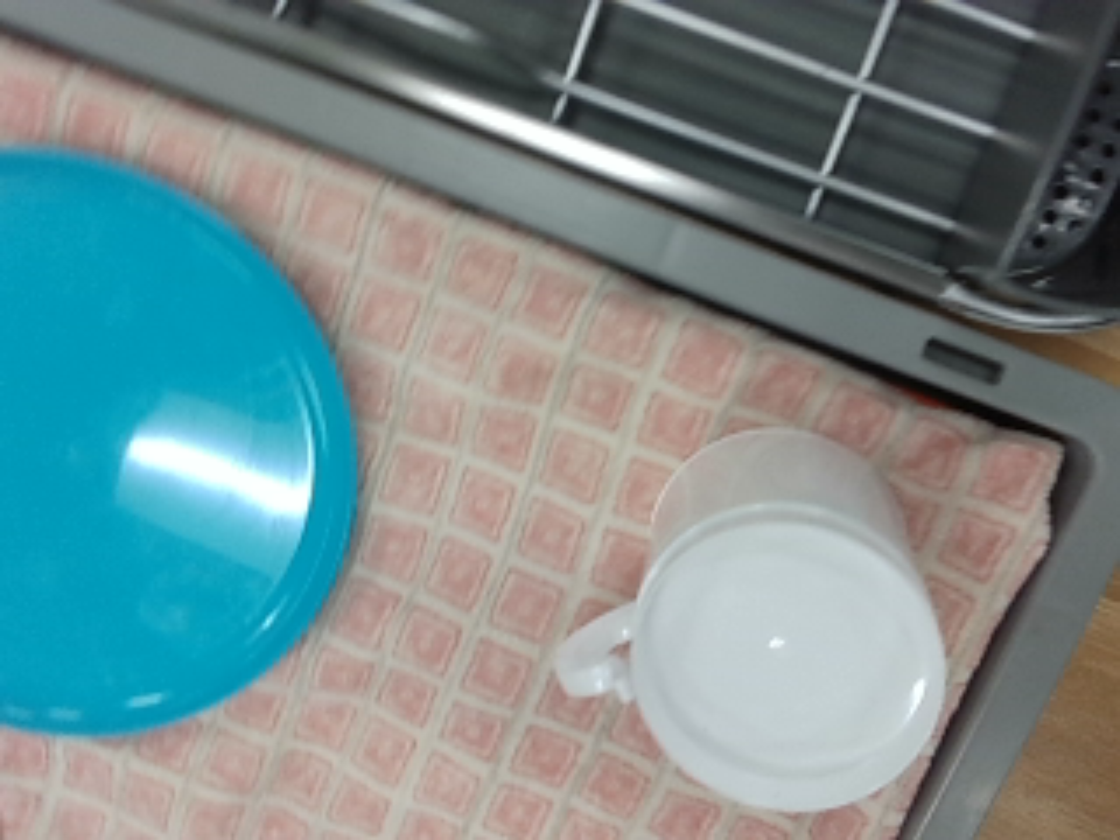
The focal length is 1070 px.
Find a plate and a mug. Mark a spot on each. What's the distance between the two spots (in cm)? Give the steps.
Plate: pixel (141, 439), depth ≈ 31.2 cm
Mug: pixel (799, 659), depth ≈ 23.3 cm
Gap across the image ≈ 18.0 cm
Depth gap = 31.2 − 23.3 = 7.9 cm
Straight-line distance = √(gap across the image² + depth gap²) = √(18.0² + 7.9²) = 19.7 cm
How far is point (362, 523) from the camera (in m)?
0.317
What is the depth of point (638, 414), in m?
0.299
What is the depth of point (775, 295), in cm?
26.9
